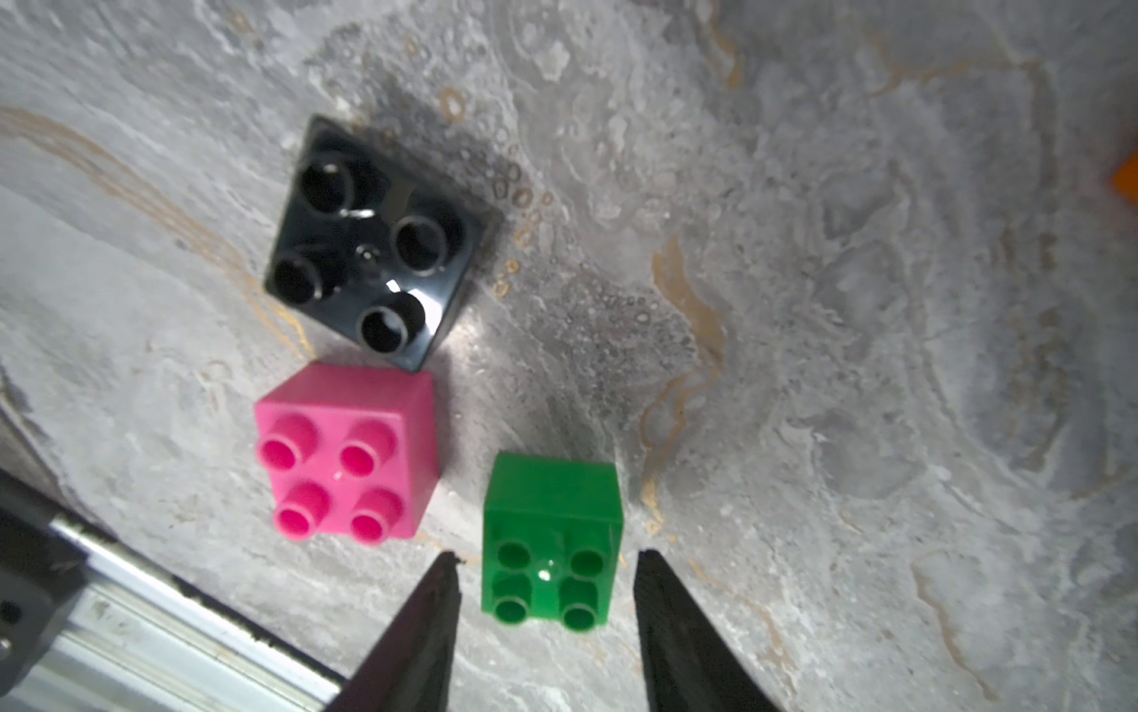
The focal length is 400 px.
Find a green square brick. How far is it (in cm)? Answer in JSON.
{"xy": [551, 512], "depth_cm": 8.7}
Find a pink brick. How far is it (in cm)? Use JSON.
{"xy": [345, 423], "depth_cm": 8.3}
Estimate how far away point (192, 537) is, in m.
0.12
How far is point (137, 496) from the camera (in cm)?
11.6
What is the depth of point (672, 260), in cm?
8.8
